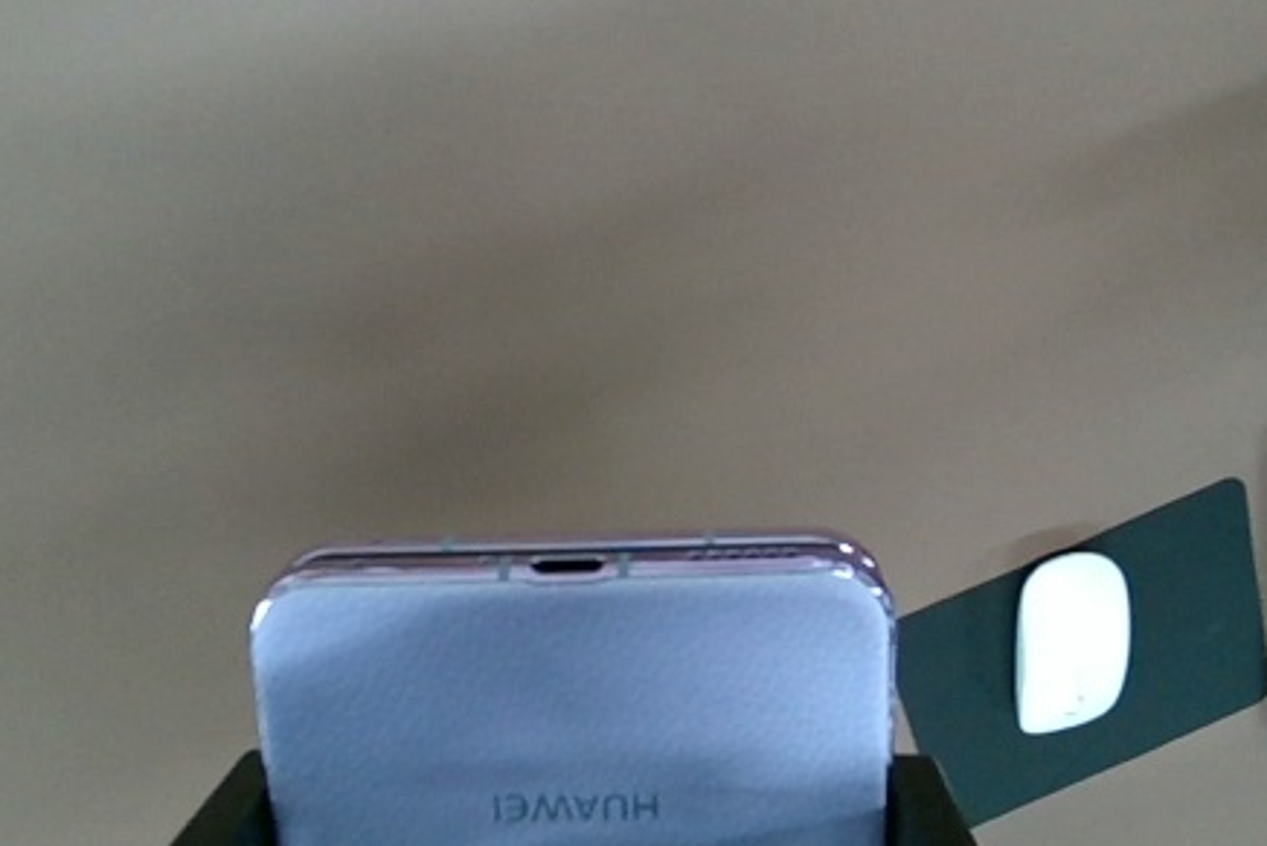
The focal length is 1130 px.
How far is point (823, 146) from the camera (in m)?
0.466
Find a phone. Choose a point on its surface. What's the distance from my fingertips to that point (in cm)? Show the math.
Where the fingertips would meet: pixel (589, 793), depth: about 16.4 cm
Phone: pixel (582, 774), depth: about 13.1 cm
Ahead = object depth - fingertip depth = 13.1 - 16.4 = -3.3 cm
Right of the fingertips: about 0.1 cm
Down from the fingertips: about -1.5 cm
Total distance = sqrt(ahead^2 + right^2 + down^2) = sqrt((-3.3)^2 + 0.1^2 + (-1.5)^2) = 3.6 cm
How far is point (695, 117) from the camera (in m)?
0.451
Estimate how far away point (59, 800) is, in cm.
51.5
